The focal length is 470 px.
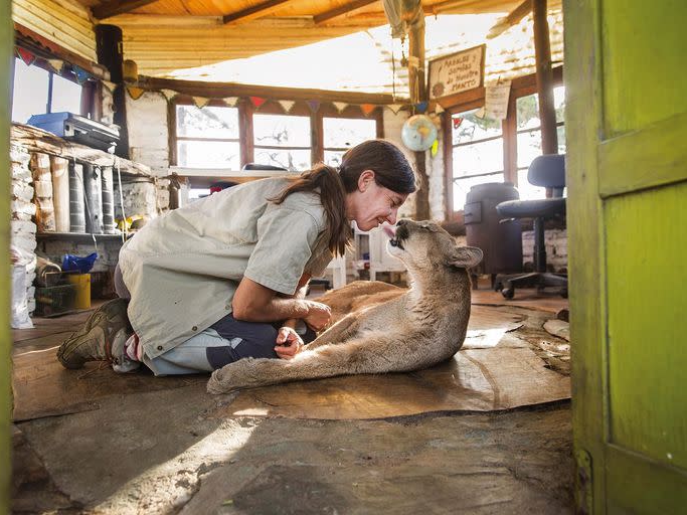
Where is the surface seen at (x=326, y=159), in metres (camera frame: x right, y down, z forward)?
(-0.39, -2.26, 10.85)

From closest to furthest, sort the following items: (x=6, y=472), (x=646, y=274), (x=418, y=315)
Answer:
(x=6, y=472) → (x=646, y=274) → (x=418, y=315)

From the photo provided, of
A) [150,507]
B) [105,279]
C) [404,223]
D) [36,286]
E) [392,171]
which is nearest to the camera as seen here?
[150,507]

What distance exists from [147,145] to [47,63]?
216 cm

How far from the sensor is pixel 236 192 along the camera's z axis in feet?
8.69

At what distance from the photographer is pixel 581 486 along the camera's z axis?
1161 mm

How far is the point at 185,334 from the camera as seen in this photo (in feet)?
8.12

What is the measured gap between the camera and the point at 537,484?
4.40ft

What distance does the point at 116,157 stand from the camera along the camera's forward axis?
7.97m

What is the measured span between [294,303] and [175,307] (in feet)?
2.06

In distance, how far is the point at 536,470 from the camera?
143cm

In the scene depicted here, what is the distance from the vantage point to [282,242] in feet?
7.36

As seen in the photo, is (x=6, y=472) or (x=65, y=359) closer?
(x=6, y=472)

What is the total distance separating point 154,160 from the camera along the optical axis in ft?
31.7

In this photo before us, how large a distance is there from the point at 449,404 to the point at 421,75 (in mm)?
9342

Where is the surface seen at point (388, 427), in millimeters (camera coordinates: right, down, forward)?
(174, 654, 1805)

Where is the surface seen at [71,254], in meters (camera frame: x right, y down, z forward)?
(-4.12, -0.04, 7.23)

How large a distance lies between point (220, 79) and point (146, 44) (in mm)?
1558

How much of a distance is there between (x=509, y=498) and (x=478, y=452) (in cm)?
31

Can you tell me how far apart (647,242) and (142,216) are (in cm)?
851

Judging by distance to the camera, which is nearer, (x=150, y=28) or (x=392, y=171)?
(x=392, y=171)

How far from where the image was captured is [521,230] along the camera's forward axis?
28.5ft
